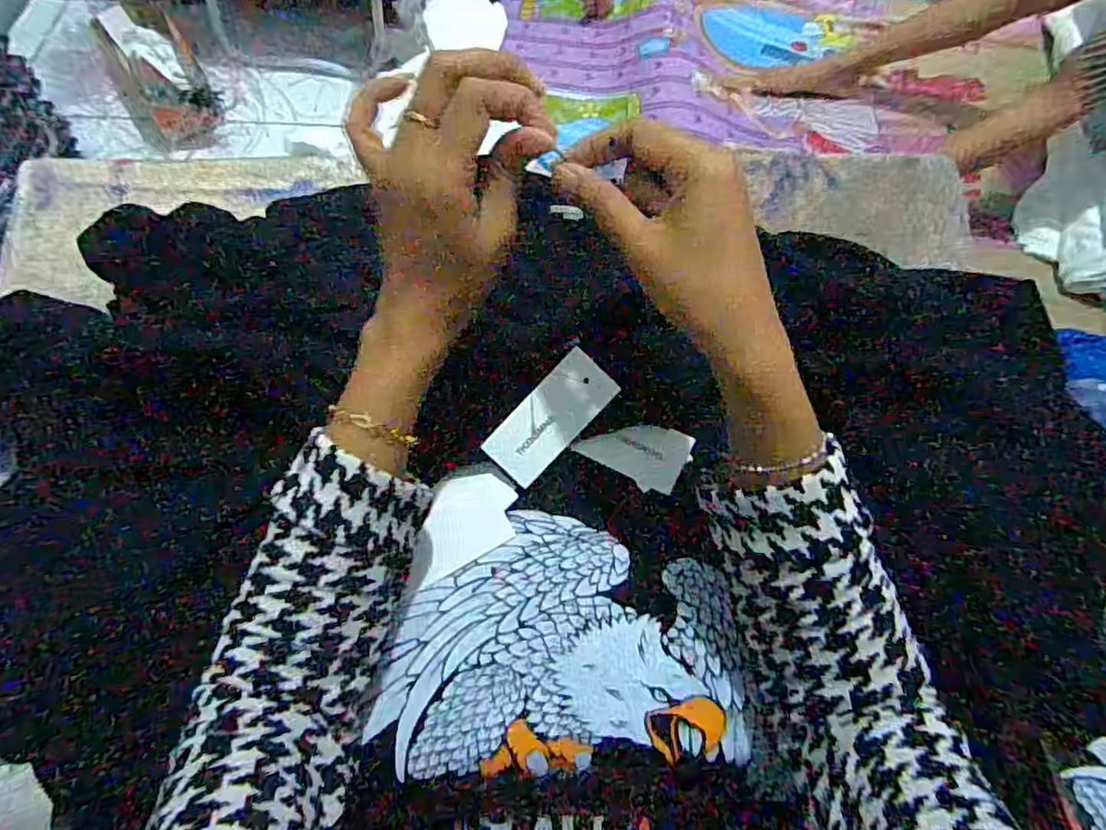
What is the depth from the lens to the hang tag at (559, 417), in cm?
39.1
